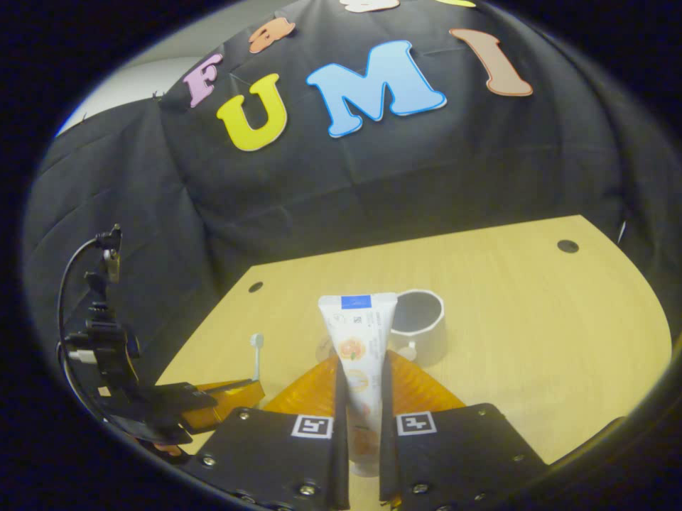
* **farther target (the surface at column 485, row 257, the surface at column 293, row 416):** the surface at column 485, row 257
* **distance from camera to the surface at column 352, row 192:** 0.691 m
* **lens-to-surface at column 450, row 213 distance:** 0.605 m
* **farther of the surface at column 317, row 267 and the surface at column 411, row 292:** the surface at column 317, row 267
* **sensor-to-surface at column 521, row 354 distance:** 0.202 m
* **Distance (the surface at column 411, row 292, the surface at column 521, row 354):** 0.188 m
